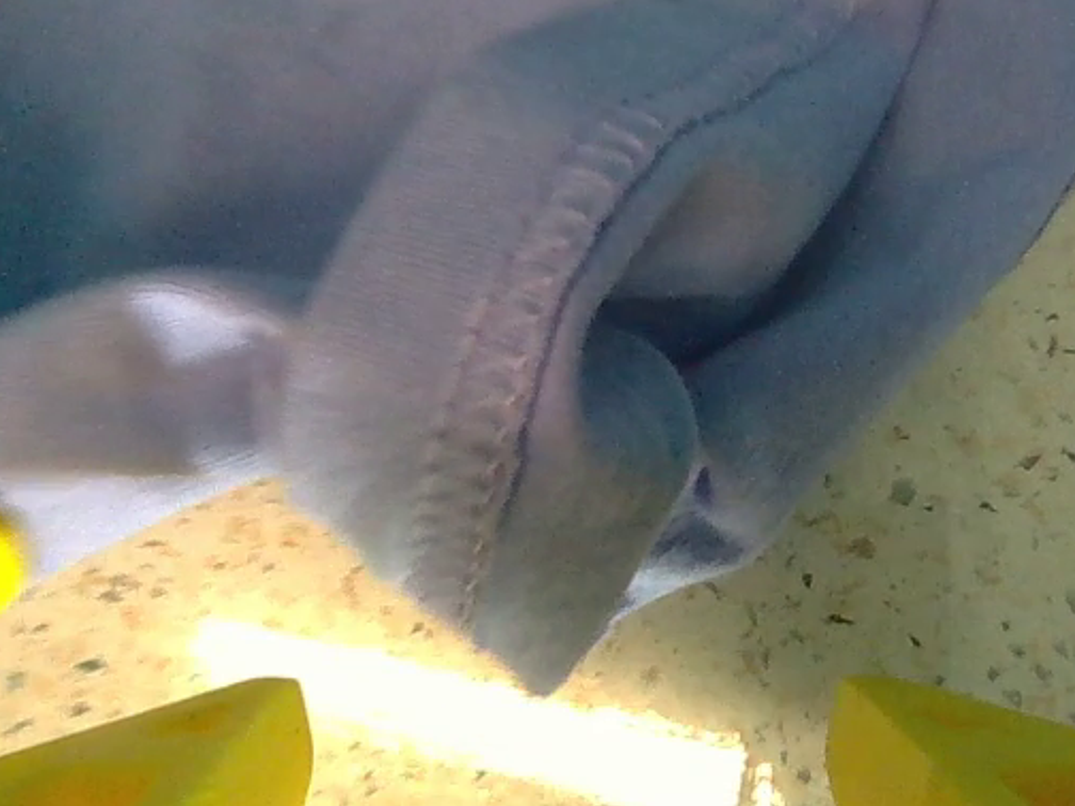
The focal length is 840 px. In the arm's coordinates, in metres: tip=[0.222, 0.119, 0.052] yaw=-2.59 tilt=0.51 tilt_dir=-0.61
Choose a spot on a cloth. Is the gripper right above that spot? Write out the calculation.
Cloth: at (257, 156)
Where the gripper would land: (623, 628)
Offset right in the image ≈ -0.062 m
Offset up in the image ≈ 0.080 m
Image right, in the arm's axes = (cos(yaw), sin(yaw)) = (cos(-2.59), sin(-2.59)) = (-0.852, -0.524)
Image up, in the arm's axes = (-sin(yaw), cos(yaw)) = (0.524, -0.852)
Move = offset right × image right + offset up × image up = -0.062 × (-0.852, -0.524) + 0.080 × (0.524, -0.852) = (0.095, -0.036) m
Target = tip + move = (0.222, 0.119) + (0.095, -0.036) = (0.317, 0.083) m
Length of the move = √(0.095² + (-0.036)²) = 0.102 m
Lined up (within 0.02 m)? 0.102 ≥ 0.02, so no
